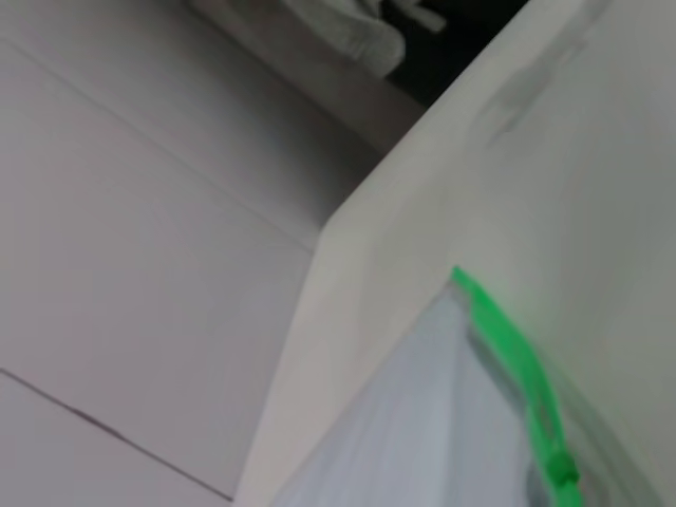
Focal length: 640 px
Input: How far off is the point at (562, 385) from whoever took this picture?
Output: approximately 29.7 centimeters
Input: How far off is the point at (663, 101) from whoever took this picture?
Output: approximately 36.5 centimeters
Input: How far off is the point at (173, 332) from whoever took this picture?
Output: approximately 65.6 centimeters
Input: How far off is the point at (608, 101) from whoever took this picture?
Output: approximately 41.9 centimeters
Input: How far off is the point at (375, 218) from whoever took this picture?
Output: approximately 73.3 centimeters
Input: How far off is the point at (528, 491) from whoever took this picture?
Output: approximately 27.4 centimeters
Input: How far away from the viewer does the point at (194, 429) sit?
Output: approximately 60.5 centimeters
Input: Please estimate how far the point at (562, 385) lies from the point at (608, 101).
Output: approximately 21.3 centimeters
